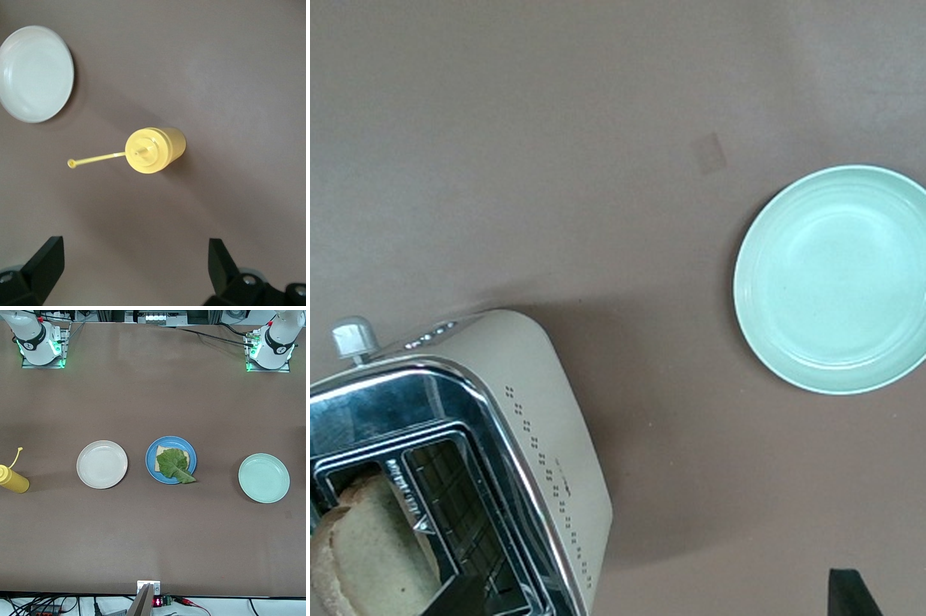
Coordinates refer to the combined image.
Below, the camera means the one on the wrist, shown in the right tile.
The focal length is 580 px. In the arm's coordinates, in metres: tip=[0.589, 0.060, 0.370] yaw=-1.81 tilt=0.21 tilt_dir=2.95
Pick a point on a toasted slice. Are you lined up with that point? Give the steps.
Toasted slice: pixel (365, 568)
Where the gripper would land: (681, 312)
Error right in the picture ≈ -0.195 m
Error up in the picture ≈ -0.112 m
Picture right, in the arm's axes = (cos(yaw), sin(yaw)) = (cos(-1.81), sin(-1.81)) = (-0.237, -0.972)
Picture up, in the arm's axes = (-sin(yaw), cos(yaw)) = (0.972, -0.237)
Move = error right · picture right + error up · picture up = -0.195 · (-0.237, -0.972) + (-0.112) · (0.972, -0.237) = (-0.063, 0.216) m
New position = tip + move = (0.589, 0.060) + (-0.063, 0.216) = (0.526, 0.276) m
Distance to move = √((-0.063)² + 0.216²) = 0.225 m
Lined up (within 0.02 m)? 0.225 ≥ 0.02, so no
